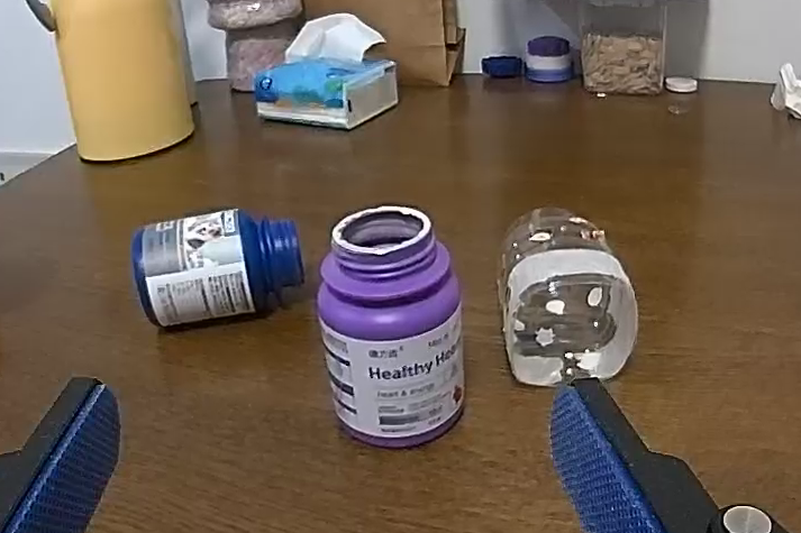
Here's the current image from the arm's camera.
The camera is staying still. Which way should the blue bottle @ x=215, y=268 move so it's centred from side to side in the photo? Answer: right
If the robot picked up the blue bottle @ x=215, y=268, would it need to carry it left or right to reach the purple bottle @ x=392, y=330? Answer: right
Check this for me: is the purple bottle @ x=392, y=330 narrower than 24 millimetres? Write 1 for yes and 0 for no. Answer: 0
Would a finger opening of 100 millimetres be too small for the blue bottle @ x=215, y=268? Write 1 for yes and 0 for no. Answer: 0
